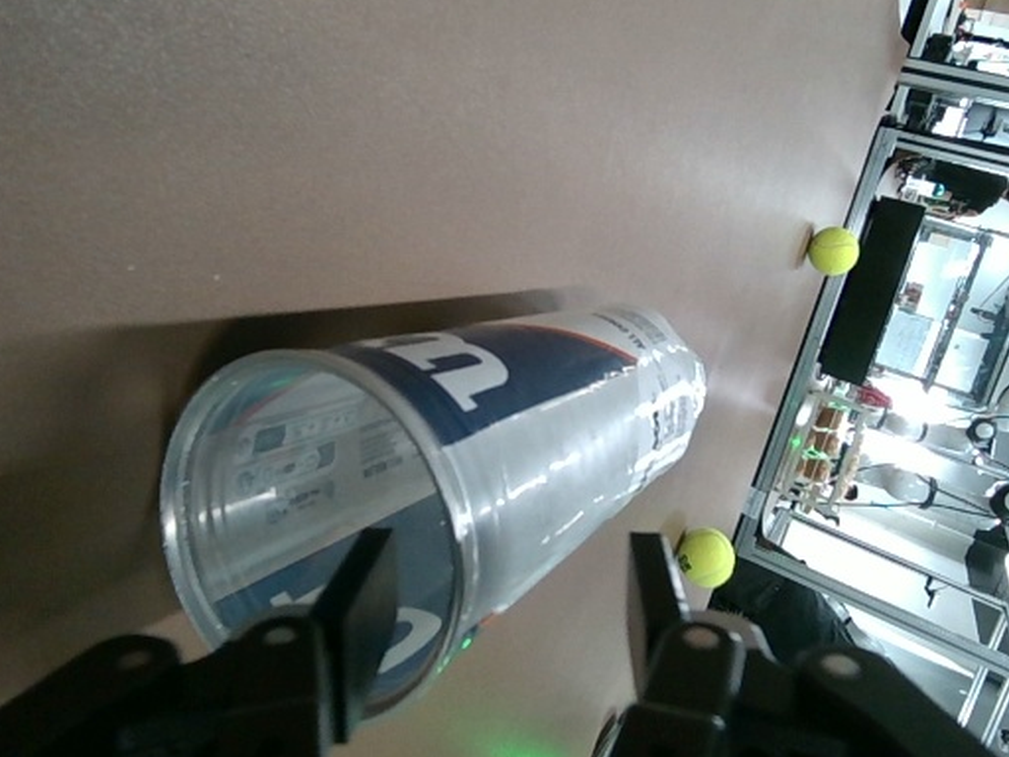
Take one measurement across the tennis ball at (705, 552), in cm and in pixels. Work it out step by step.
Physical span ≈ 6.6 cm
Opposite edges: (705, 529), (705, 586)
Span in the image = 586 − 529 = 57 px
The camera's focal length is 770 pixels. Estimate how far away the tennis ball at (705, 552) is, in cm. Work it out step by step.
Distance from the camera = focal length × physical span ÷ span in the image = 770 × 6.6 ÷ 57 = 89.2 cm
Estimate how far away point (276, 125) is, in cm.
16.2
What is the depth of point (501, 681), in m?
0.44
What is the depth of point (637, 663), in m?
0.14
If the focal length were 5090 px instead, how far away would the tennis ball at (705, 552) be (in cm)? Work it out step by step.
Distance from the camera = focal length × physical span ÷ span in the image = 5090 × 6.6 ÷ 57 = 589.4 cm
